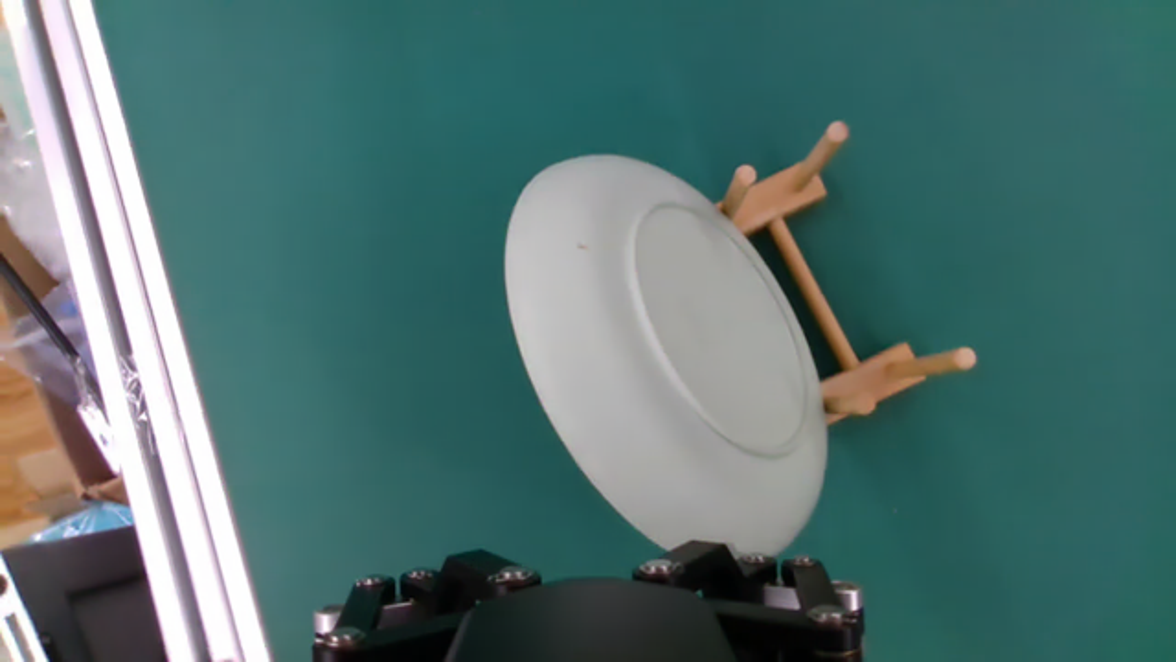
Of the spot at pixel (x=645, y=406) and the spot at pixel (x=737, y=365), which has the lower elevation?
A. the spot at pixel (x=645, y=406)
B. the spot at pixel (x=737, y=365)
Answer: B
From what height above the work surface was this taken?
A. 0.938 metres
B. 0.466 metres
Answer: B
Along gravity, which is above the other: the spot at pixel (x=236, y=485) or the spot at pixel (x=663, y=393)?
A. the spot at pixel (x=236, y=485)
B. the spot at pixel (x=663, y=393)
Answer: B
